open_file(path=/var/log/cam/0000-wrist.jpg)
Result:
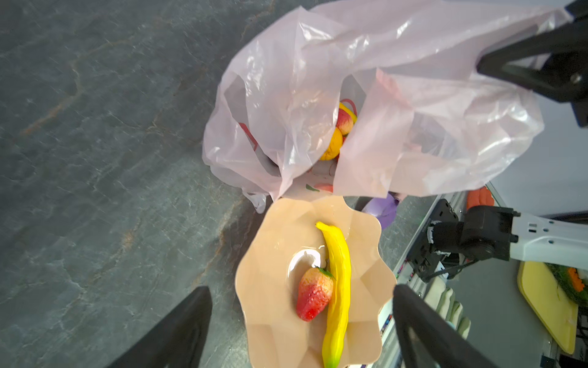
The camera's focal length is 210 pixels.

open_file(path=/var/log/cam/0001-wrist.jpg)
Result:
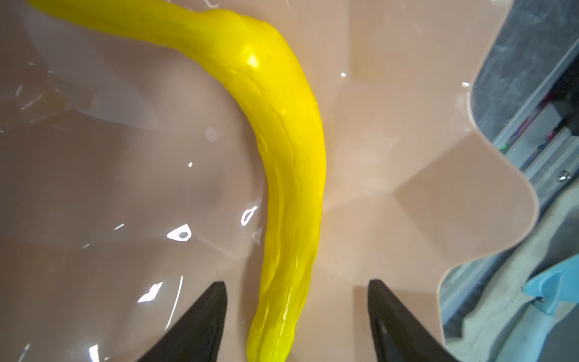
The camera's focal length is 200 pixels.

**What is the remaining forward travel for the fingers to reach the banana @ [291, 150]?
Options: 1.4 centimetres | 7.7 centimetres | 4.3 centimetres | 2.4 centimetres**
2.4 centimetres

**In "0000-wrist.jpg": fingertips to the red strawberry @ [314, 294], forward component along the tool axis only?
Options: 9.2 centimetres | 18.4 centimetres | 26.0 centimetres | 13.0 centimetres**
13.0 centimetres

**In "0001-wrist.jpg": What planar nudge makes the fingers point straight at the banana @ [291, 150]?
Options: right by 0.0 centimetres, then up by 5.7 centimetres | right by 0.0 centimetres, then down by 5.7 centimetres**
right by 0.0 centimetres, then up by 5.7 centimetres

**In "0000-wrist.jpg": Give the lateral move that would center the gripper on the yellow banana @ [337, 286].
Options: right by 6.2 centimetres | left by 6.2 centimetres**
right by 6.2 centimetres

